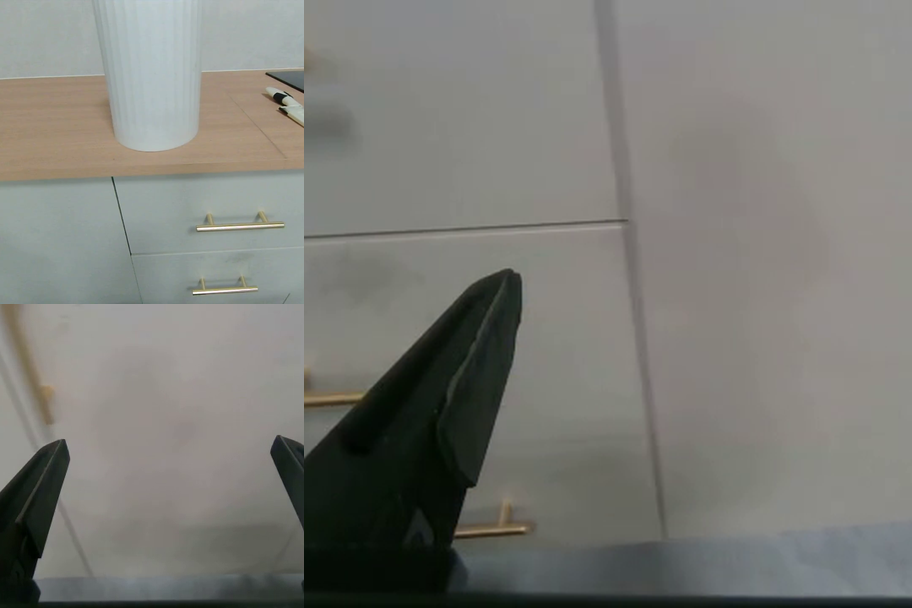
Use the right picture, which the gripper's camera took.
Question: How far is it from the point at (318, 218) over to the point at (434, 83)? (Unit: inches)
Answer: 4

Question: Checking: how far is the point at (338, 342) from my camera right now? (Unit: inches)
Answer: 15

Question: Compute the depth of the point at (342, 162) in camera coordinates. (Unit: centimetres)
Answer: 29

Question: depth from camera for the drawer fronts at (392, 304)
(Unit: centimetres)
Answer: 36

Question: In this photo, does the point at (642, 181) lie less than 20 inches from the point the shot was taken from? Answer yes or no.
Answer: Yes.

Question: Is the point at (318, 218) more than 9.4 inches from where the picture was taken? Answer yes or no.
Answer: Yes.

